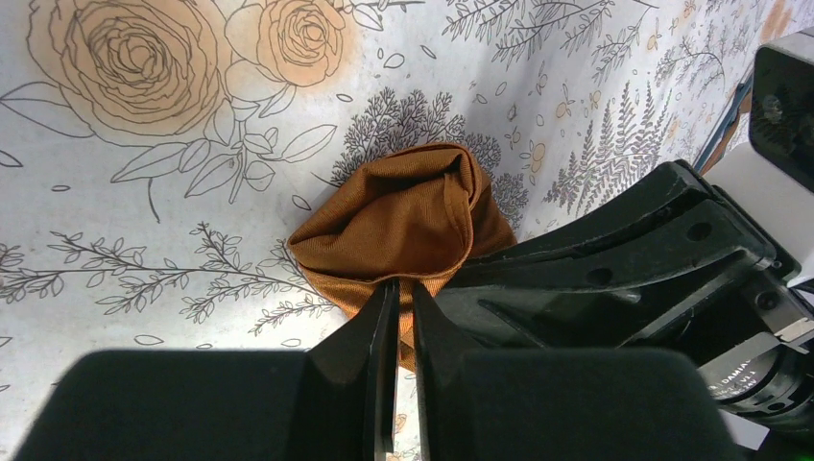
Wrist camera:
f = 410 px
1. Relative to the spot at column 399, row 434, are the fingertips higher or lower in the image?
higher
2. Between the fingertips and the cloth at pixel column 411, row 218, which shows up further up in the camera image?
the cloth at pixel column 411, row 218
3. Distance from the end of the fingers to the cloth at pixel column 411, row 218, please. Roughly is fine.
25 mm
